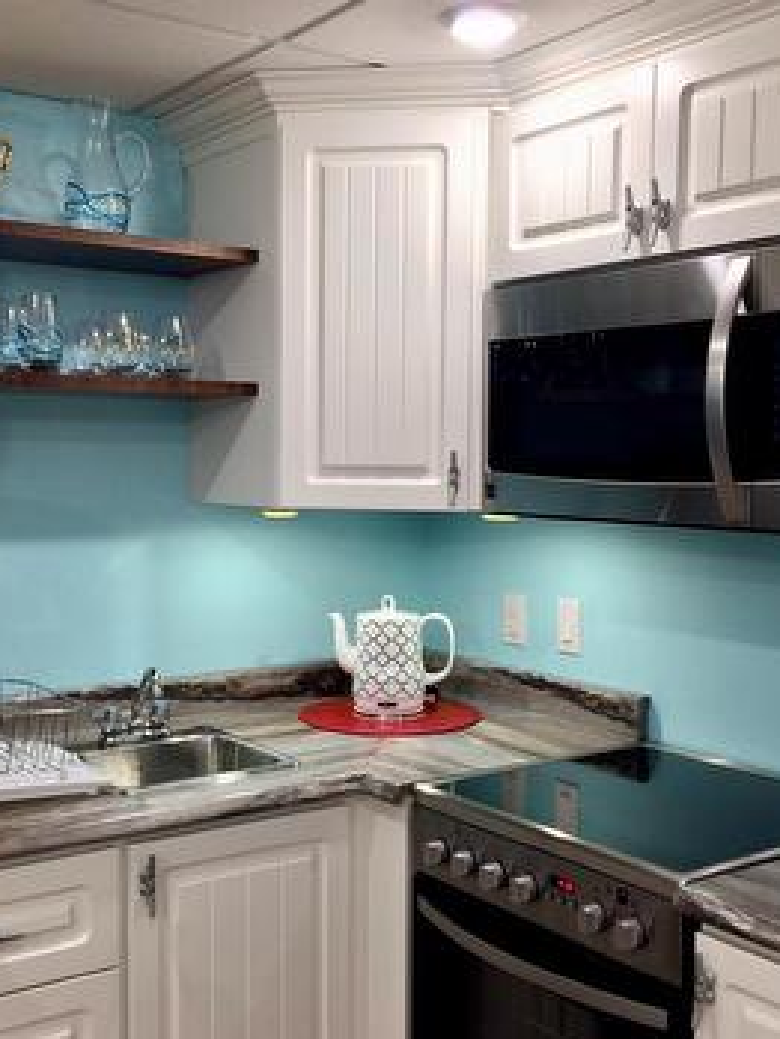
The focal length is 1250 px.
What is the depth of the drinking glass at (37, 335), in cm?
239.3
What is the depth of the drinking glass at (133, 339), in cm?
252.5
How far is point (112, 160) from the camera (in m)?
2.621
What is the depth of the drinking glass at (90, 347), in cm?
251.2
